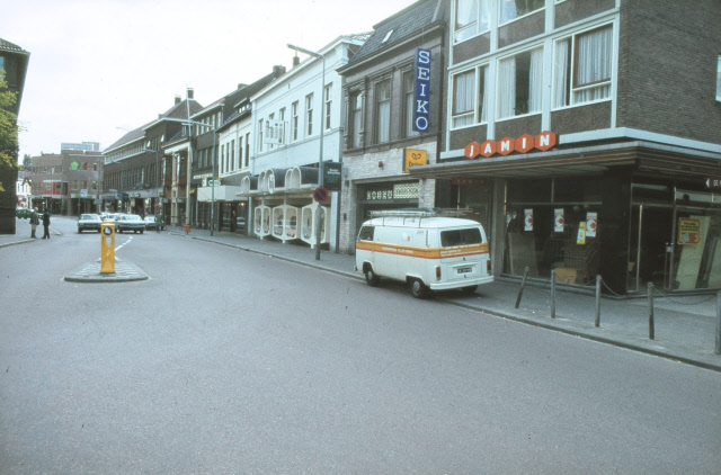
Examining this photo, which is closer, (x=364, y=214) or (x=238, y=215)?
(x=364, y=214)

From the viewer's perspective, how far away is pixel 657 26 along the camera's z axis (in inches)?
523

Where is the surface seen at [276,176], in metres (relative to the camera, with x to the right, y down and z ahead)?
(-4.54, -3.32, 31.34)

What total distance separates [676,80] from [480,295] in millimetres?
6892

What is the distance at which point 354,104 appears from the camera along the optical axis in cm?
2570

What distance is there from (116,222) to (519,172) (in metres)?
35.5

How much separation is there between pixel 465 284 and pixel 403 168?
7.63 metres

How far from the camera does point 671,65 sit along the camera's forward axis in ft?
44.7

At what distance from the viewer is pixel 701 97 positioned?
561 inches

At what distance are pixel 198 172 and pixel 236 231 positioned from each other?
13839 millimetres

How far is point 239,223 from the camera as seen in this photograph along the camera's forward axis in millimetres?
42969

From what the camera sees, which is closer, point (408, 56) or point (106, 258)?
point (106, 258)

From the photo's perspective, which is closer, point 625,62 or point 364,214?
point 625,62

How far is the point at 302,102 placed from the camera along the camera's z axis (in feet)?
103

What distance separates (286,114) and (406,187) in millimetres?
14202

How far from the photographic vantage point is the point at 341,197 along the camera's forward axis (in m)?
26.1

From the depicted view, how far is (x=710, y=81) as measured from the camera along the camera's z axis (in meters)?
14.5

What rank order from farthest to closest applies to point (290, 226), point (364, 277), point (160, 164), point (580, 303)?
point (160, 164)
point (290, 226)
point (364, 277)
point (580, 303)

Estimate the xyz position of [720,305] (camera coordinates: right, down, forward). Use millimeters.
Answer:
(4757, 901, 7652)

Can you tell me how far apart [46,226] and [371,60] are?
21.2 meters

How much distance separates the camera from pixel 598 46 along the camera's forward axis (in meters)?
13.6

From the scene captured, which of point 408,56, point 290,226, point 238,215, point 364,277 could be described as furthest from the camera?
point 238,215

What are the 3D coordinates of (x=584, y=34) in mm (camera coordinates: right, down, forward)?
(5392, -4903, 13961)
